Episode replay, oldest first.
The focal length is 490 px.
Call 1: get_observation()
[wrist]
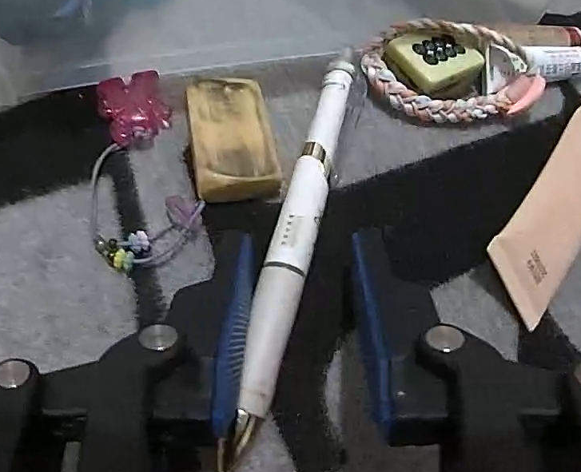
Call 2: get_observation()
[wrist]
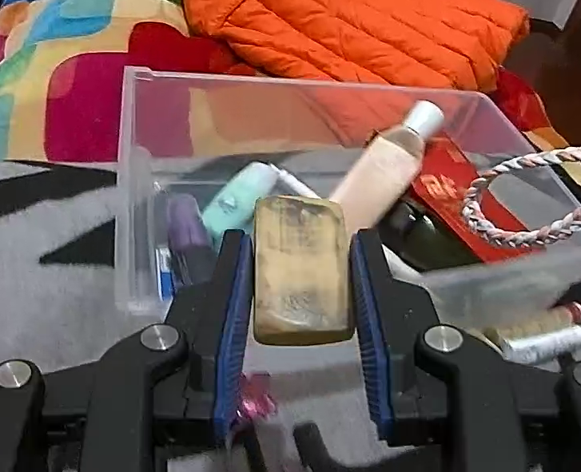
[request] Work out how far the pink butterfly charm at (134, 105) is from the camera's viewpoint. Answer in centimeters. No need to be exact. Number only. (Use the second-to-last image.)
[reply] 14
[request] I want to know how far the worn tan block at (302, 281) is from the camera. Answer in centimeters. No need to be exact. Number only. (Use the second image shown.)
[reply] 12
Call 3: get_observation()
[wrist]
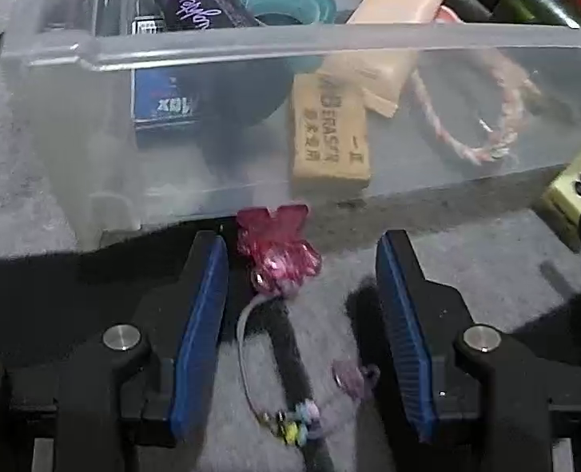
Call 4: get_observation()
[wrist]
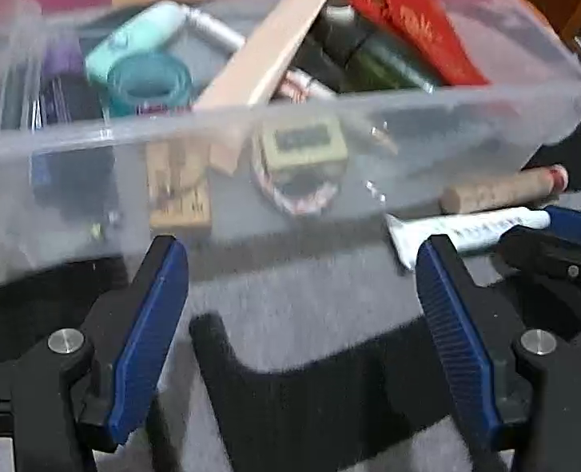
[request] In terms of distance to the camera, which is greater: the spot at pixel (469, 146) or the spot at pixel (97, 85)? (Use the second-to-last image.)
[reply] spot at pixel (469, 146)
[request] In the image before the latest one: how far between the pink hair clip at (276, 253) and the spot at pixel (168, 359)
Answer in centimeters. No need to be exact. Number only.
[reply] 6
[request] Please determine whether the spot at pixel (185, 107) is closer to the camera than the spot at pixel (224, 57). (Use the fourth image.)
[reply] Yes.
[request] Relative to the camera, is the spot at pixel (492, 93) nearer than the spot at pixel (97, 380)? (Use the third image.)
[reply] No.
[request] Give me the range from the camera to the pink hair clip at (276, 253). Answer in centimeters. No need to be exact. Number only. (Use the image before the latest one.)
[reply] 14
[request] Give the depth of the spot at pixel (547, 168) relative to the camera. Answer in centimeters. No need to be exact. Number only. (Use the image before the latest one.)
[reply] 17
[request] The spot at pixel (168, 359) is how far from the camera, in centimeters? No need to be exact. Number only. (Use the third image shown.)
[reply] 8
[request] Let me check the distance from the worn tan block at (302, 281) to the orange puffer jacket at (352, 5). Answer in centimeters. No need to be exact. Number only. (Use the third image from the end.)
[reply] 56
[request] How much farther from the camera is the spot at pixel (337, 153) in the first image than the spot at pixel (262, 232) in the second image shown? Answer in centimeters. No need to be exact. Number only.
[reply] 3
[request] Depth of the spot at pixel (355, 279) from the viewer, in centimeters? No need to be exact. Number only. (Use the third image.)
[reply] 14
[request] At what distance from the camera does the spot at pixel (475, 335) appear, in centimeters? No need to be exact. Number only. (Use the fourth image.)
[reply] 8
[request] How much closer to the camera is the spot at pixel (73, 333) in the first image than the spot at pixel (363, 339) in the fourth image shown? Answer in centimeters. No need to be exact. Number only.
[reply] 7
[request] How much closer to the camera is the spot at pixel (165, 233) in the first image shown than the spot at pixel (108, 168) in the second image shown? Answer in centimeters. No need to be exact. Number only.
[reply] 18
